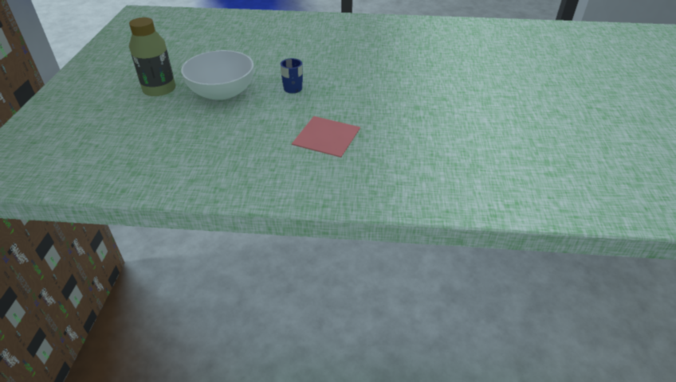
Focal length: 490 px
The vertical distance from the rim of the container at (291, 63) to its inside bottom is 3.7 cm.
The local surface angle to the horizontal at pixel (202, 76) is 46 degrees.
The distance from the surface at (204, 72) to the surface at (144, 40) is 9.3 cm.
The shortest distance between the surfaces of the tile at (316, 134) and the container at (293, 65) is 6.6 cm.
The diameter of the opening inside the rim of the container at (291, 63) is 2.6 cm.
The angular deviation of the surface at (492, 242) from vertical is 0 degrees.
